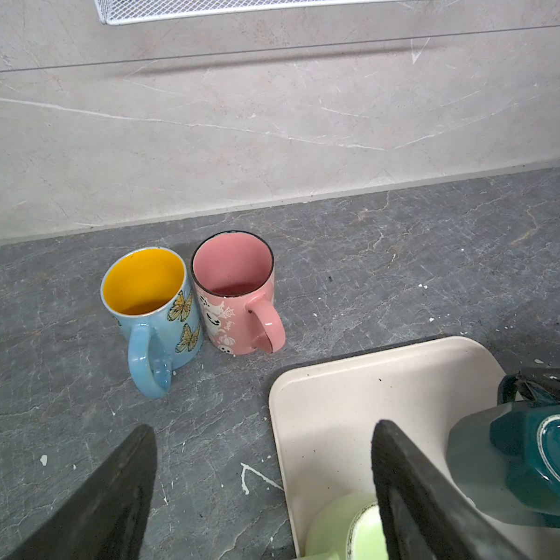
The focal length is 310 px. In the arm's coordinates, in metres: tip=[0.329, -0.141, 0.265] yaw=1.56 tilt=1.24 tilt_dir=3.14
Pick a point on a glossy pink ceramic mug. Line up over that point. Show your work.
Glossy pink ceramic mug: pixel (232, 267)
Going straight down, the gripper lands at: (268, 545)
Offset right in the picture ≈ -0.039 m
Offset up in the picture ≈ 0.237 m
Picture right, in the arm's axes = (cos(yaw), sin(yaw)) = (cos(1.56), sin(1.56)) = (0.011, 1.000)
Picture up, in the arm's axes = (-sin(yaw), cos(yaw)) = (-1.000, 0.011)
Move = offset right × picture right + offset up × picture up = -0.039 × (0.011, 1.000) + 0.237 × (-1.000, 0.011) = (-0.237, -0.036) m
Target = tip + move = (0.329, -0.141) + (-0.237, -0.036) = (0.092, -0.177) m
Length of the move = √((-0.237)² + (-0.036)²) = 0.240 m
Already lined up (within 0.02 m)? 0.240 ≥ 0.02, so no
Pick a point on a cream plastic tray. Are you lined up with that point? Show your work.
Cream plastic tray: pixel (424, 383)
Going straight down, the gripper lands at: (268, 545)
Offset right in the picture ≈ 0.182 m
Offset up in the picture ≈ 0.131 m
Picture right, in the arm's axes = (cos(yaw), sin(yaw)) = (cos(1.56), sin(1.56)) = (0.011, 1.000)
Picture up, in the arm's axes = (-sin(yaw), cos(yaw)) = (-1.000, 0.011)
Move = offset right × picture right + offset up × picture up = 0.182 × (0.011, 1.000) + 0.131 × (-1.000, 0.011) = (-0.129, 0.183) m
Target = tip + move = (0.329, -0.141) + (-0.129, 0.183) = (0.200, 0.042) m
Length of the move = √((-0.129)² + 0.183²) = 0.224 m
Lined up (within 0.02 m)? 0.224 ≥ 0.02, so no
